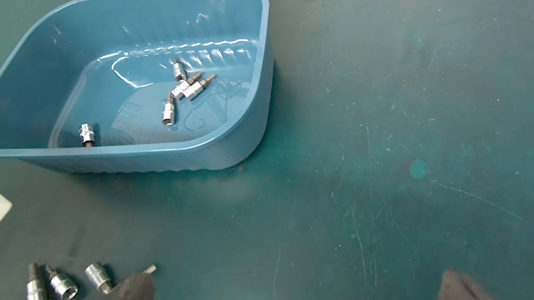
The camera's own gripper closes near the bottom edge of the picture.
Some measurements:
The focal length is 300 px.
The gap from the gripper tips to the blue storage box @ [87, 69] is around 0.358m.
